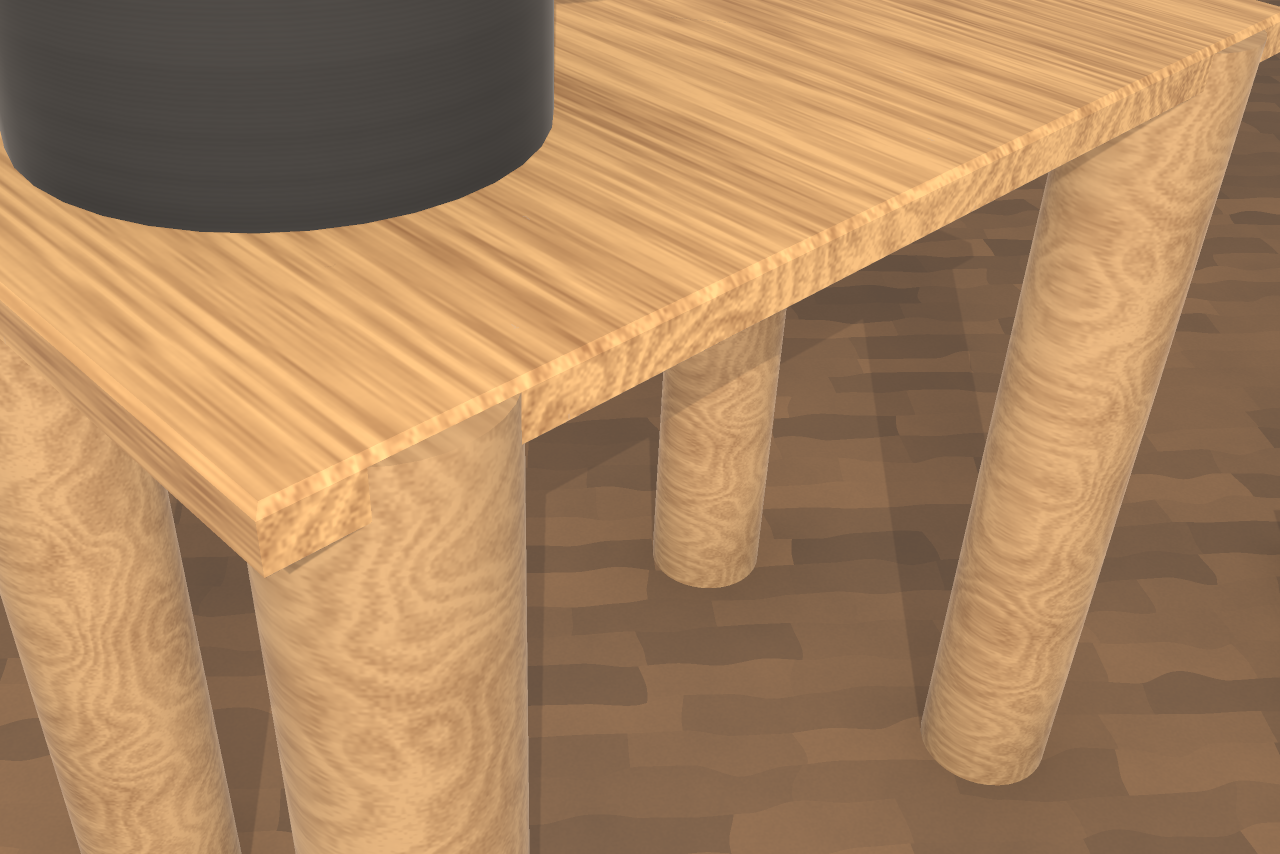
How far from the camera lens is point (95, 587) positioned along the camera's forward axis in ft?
0.687

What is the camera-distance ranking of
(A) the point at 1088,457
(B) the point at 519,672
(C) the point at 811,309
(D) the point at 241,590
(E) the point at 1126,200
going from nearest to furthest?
(B) the point at 519,672 < (E) the point at 1126,200 < (A) the point at 1088,457 < (D) the point at 241,590 < (C) the point at 811,309

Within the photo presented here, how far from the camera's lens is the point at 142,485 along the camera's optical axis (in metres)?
0.208

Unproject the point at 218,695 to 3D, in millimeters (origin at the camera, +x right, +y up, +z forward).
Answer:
(-98, -62, 318)

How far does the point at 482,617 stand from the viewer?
5.22 inches

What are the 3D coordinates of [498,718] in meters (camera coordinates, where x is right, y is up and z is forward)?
(-0.015, -0.030, 0.143)

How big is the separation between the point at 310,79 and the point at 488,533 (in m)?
0.050

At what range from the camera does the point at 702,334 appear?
14.3 cm

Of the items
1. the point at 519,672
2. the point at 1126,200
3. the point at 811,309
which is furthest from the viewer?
the point at 811,309

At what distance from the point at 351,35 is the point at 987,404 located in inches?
12.73

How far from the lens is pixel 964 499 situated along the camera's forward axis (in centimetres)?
38.9

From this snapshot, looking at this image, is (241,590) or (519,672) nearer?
(519,672)

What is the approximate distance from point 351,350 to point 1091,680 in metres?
0.255

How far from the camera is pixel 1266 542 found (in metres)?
0.379

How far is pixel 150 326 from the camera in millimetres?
131

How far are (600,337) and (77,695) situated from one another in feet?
0.440

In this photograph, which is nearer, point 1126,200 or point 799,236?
point 799,236

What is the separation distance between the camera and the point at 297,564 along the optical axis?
4.89 inches

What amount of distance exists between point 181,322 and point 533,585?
0.744 ft

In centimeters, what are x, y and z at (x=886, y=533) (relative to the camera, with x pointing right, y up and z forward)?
(6.7, -2.9, 37.5)

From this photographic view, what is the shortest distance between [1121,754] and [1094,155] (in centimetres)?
15.4

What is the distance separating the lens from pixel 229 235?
14.7 centimetres

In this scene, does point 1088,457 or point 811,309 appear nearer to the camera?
point 1088,457
